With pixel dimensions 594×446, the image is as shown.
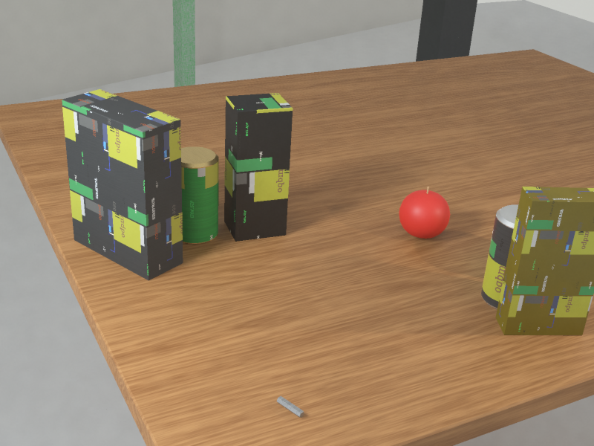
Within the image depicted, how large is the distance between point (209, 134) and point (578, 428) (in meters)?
1.302

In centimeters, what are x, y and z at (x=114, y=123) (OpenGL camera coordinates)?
(-21.7, 11.9, -95.2)

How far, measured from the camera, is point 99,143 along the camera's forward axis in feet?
3.235

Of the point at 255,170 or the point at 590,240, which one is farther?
the point at 255,170

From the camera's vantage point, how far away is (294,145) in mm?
1443

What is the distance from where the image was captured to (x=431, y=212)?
3.666 feet

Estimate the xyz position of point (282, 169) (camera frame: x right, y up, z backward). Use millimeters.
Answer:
(-20, 73, -1092)

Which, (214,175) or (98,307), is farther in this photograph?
(214,175)

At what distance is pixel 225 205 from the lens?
115.2 centimetres

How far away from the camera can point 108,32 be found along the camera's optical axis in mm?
4203

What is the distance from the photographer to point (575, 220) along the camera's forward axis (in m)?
0.886

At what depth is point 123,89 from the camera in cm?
425.9

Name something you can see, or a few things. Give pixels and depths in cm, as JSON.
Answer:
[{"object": "can", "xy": [199, 195], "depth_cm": 106.8}]

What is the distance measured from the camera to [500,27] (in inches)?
232.45

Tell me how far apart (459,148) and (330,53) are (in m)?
3.728

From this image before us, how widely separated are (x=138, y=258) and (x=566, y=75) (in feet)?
4.265

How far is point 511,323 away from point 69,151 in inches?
23.33

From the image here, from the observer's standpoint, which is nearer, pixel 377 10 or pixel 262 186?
pixel 262 186
